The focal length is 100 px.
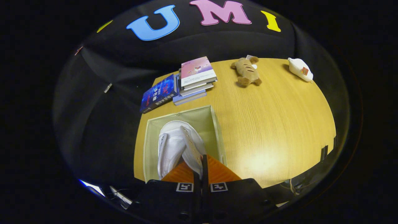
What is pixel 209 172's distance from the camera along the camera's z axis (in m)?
0.093

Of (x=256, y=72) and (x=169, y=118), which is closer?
(x=169, y=118)

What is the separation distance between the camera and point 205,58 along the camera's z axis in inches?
19.32

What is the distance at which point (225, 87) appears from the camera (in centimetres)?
46.8

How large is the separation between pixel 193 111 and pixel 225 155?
21.2 centimetres

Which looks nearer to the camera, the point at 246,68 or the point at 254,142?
the point at 254,142

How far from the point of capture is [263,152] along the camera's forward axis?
28.0 cm

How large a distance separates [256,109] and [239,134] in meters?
0.136

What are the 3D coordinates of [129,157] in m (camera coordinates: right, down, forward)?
(-0.613, 0.411, 0.642)

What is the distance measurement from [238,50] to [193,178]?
0.794m

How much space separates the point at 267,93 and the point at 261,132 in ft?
0.698

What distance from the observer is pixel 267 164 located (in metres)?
0.253

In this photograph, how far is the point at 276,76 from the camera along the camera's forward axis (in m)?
0.408

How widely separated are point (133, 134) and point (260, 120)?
950 mm

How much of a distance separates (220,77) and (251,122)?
0.324m

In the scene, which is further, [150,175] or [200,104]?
[200,104]

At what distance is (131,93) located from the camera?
77.0 centimetres

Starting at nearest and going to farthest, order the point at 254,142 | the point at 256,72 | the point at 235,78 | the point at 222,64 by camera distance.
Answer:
the point at 254,142 < the point at 256,72 < the point at 235,78 < the point at 222,64

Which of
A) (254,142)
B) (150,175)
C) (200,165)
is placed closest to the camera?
(200,165)

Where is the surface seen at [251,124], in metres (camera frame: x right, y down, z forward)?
(0.183, 0.036, 0.343)

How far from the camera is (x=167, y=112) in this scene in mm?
487

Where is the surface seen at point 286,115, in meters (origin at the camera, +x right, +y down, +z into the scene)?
(0.343, -0.003, 0.305)

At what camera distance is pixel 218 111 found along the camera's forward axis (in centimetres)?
41.5
